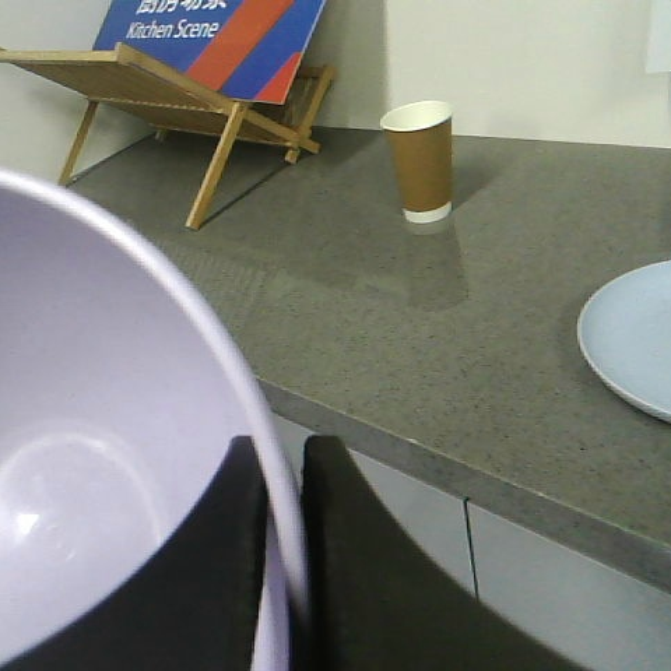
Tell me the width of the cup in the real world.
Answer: The cup is approximately 72 mm in width.
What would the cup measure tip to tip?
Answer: The overall length of the cup works out to 153 mm.
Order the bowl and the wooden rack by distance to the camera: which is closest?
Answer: Of the bowl and the wooden rack, the one in front from the camera's view is the bowl.
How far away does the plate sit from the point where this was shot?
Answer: The distance between the lens and the plate is 599 mm.
